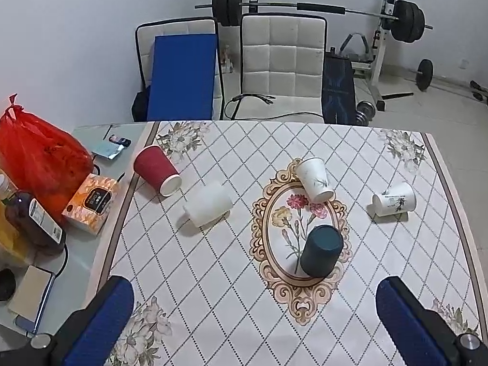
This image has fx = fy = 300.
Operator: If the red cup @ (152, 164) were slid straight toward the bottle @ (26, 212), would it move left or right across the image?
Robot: left
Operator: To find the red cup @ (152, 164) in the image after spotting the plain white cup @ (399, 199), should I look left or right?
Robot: left
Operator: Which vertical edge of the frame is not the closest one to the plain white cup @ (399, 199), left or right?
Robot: left
